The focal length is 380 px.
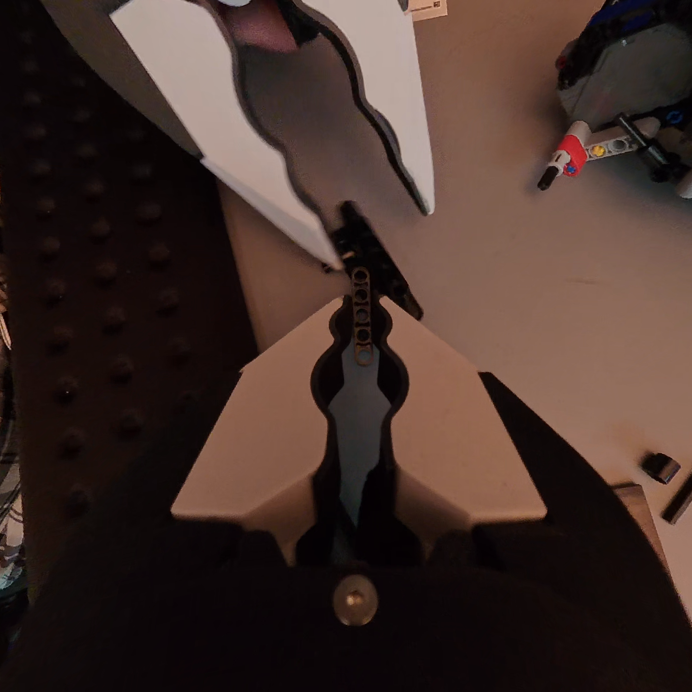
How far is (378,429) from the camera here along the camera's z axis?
0.154 m

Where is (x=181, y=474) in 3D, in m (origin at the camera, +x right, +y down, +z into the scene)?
(-0.030, 0.023, 0.071)

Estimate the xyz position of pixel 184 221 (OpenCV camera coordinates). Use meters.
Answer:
(-0.070, -0.055, 0.169)

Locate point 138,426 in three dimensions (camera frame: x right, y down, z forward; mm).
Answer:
(-78, 30, 149)

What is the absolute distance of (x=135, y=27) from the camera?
10.9 cm

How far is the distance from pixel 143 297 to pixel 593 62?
0.194 metres

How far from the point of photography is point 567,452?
0.074 m

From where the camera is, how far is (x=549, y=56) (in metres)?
0.176

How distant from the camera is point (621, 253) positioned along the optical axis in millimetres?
152

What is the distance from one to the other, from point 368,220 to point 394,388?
9.4cm

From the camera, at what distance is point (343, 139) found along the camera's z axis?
185mm

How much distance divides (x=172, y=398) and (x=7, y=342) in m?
0.158

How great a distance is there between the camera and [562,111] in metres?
0.169

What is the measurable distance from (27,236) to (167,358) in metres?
0.095

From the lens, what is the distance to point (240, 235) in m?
0.183

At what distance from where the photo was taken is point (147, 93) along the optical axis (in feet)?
0.384

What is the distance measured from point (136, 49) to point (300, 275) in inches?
3.62

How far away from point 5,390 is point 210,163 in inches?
8.59
